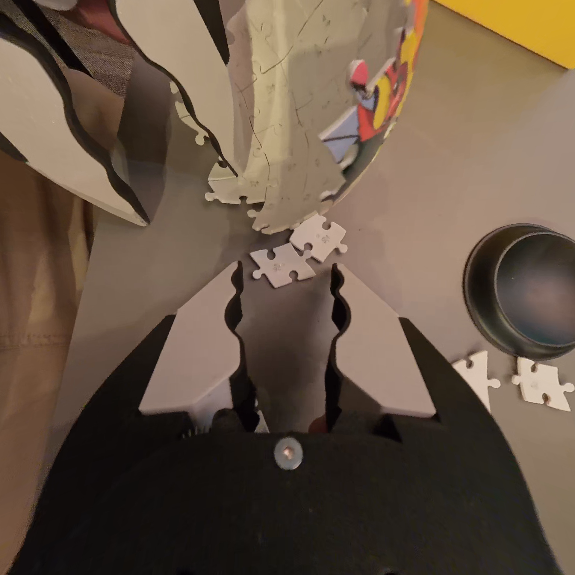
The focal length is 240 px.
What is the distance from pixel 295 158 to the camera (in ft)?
0.446

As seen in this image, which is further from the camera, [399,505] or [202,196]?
[202,196]

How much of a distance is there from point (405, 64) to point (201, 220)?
0.413ft

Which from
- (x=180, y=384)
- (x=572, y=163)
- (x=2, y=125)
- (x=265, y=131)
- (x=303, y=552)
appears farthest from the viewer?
(x=572, y=163)

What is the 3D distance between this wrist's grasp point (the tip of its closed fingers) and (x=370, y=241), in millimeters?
57

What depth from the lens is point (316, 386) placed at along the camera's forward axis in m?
0.148

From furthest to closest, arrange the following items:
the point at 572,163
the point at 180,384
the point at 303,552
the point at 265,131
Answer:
1. the point at 572,163
2. the point at 265,131
3. the point at 180,384
4. the point at 303,552

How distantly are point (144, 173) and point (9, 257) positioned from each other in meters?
0.104

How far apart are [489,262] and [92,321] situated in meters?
0.247

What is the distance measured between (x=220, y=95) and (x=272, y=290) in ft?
0.334

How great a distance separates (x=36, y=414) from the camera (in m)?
0.157

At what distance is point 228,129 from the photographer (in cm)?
12.3

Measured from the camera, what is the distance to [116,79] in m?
0.880

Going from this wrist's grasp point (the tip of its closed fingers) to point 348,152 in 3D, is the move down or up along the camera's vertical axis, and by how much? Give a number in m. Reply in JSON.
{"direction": "up", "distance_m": 0.028}

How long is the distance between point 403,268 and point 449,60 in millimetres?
159

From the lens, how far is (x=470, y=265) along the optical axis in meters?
0.158

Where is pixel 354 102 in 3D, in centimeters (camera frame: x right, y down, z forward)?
(1.8, -5.0, 6.5)

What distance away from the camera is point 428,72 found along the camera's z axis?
0.174m

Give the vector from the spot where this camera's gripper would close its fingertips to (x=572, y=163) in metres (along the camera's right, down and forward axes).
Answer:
(0.203, -0.074, 0.019)

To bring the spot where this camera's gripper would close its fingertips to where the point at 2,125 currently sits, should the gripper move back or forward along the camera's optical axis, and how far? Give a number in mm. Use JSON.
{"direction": "back", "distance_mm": 64}

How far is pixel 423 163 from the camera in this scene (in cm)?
16.7

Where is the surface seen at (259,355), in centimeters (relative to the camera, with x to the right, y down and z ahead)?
(-1.7, 4.2, 14.8)

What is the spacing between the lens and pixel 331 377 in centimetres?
7.5

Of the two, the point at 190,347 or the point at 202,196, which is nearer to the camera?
the point at 190,347

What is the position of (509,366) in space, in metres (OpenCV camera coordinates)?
(0.143, 0.050, 0.155)

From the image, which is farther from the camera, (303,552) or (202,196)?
(202,196)

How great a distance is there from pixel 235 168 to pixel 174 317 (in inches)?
3.92
